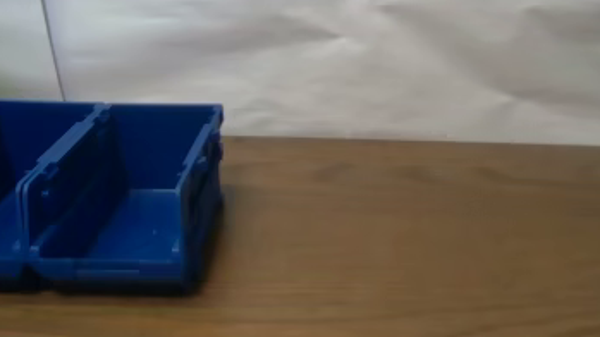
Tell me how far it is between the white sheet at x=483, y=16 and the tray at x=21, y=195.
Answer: about 42.7 cm
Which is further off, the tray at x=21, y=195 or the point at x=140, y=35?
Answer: the point at x=140, y=35
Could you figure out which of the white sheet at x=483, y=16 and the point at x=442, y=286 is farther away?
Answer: the white sheet at x=483, y=16
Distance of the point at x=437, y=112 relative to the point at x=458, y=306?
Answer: about 26.8 cm
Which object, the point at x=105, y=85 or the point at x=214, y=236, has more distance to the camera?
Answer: the point at x=105, y=85
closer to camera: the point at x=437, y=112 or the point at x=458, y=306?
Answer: the point at x=458, y=306
